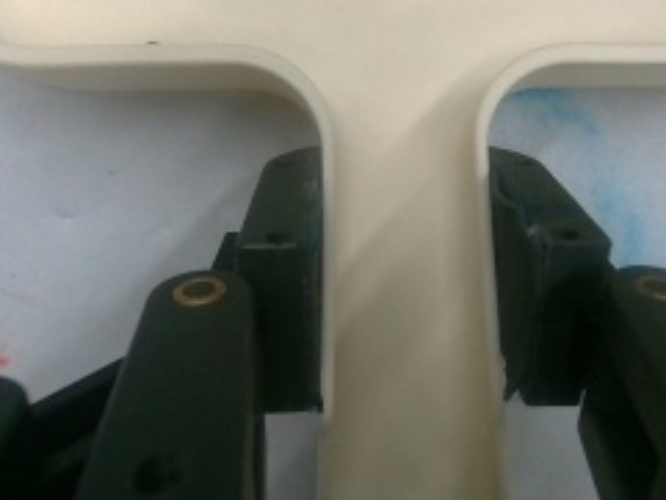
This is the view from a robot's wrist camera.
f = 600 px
Query: Report the depth value at pixel (158, 272). Round it.
Result: 11cm
Query: From the camera's point of view, which is nearer: the cream tray near (404, 84) or pixel (263, 252)?
Result: Pixel (263, 252)
Query: Tell me the distance between the camera and pixel (526, 241). Round it.
Result: 7cm
Query: What's the camera depth reading for pixel (211, 153)? Round it.
Result: 11cm
